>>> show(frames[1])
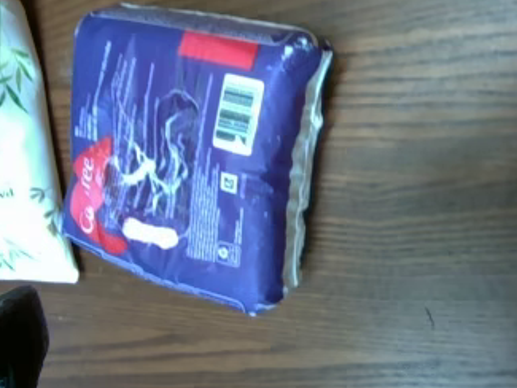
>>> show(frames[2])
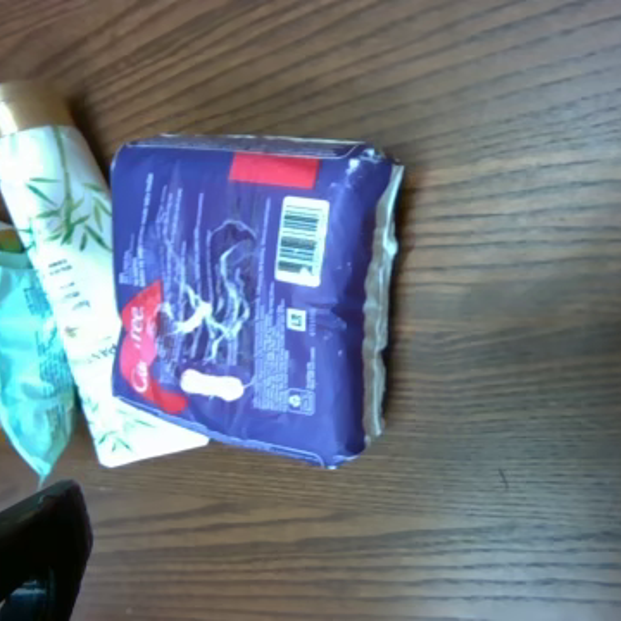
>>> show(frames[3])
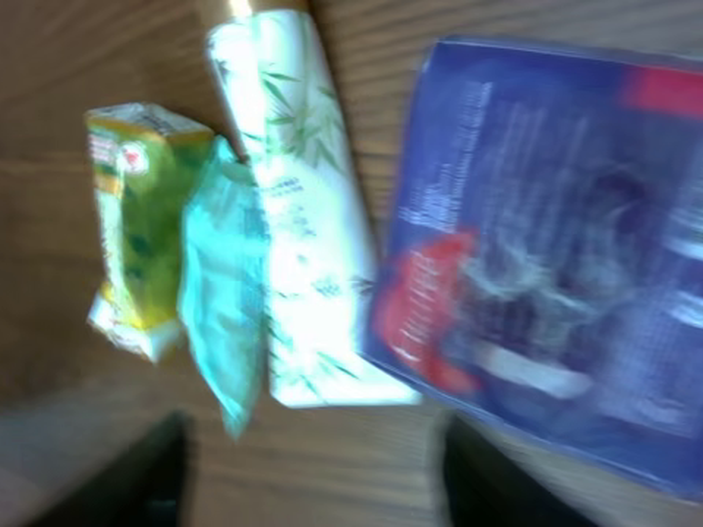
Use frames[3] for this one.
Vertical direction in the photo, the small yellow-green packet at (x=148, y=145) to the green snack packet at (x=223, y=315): down.
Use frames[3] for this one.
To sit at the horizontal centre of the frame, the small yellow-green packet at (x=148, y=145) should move right.
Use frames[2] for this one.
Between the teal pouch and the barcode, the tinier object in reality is the barcode.
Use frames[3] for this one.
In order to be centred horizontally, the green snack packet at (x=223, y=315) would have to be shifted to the right.
